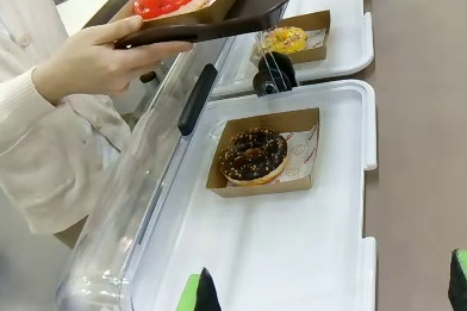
- What's the chocolate donut located at (253,159)'s width? Give it in centimeters. Round it.
- ~9 cm
- What's the depth of the chocolate donut located at (253,159) in this frame? Give it in centimeters. Round it.
- ~56 cm
